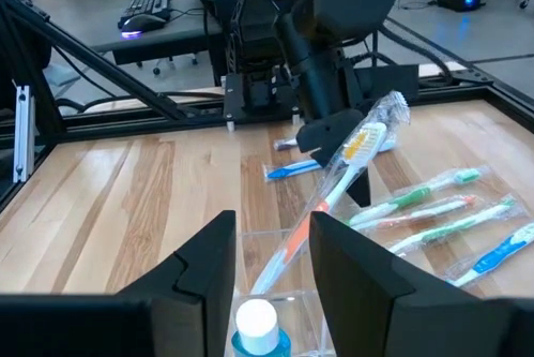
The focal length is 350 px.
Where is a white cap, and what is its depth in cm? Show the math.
Location: (257, 315)
Endpoints: (238, 330), (277, 324)
Apparent span = sqrt((277 - 238)^2 + (330 - 324)^2) = 39 px
Real span: about 2.1 cm
Depth = focal length * real span / apparent span = 350 * 2.1 / 39 = 18.8 cm
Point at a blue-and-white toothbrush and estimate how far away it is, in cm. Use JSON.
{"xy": [531, 232], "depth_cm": 32.2}
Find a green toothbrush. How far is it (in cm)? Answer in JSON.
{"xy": [461, 176], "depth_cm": 39.8}
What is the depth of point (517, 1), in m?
4.079
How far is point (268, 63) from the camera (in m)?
0.538
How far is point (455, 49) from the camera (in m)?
3.053
